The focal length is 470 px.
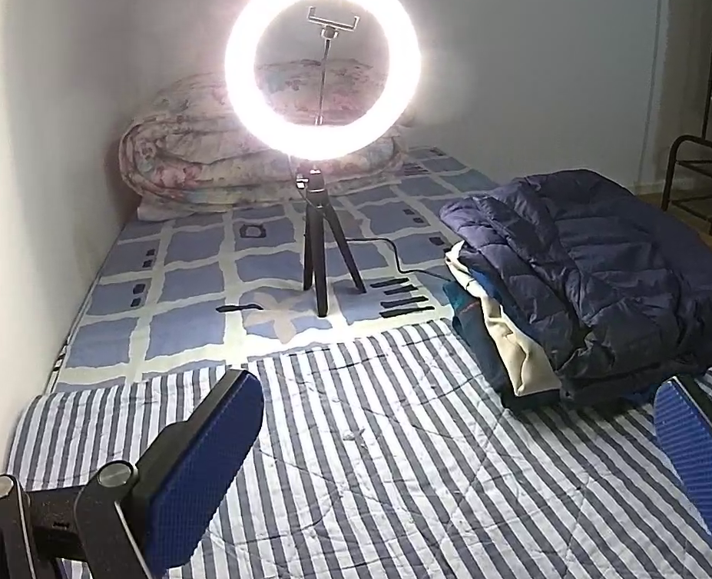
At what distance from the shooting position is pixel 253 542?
0.367m

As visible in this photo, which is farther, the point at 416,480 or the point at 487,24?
the point at 487,24

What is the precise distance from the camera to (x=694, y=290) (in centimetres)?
41.6

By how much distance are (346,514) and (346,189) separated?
92.8 cm

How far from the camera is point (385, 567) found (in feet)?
1.121

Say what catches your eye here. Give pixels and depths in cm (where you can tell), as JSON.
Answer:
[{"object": "blue-and-white striped quilted bed cover", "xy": [376, 525], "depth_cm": 38.2}, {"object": "black tripod", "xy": [322, 64]}, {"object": "rolled floral duvet", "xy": [184, 156], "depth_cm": 103.6}]

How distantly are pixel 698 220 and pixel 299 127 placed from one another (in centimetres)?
204.0

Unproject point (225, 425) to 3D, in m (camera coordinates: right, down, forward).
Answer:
(-0.031, 0.031, 0.104)

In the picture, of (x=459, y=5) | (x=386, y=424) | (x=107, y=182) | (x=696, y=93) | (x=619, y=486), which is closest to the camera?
(x=619, y=486)

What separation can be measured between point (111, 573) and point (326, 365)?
0.544 m

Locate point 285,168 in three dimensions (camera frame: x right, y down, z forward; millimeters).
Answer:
(-179, -290, 1127)

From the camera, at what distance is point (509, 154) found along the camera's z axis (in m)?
1.874

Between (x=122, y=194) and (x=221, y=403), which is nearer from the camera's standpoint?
(x=221, y=403)

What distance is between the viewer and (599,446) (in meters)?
0.423

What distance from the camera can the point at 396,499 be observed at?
1.335 feet

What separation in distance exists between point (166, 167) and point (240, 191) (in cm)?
19.5

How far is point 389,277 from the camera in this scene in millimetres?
808

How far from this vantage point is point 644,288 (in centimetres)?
42.8
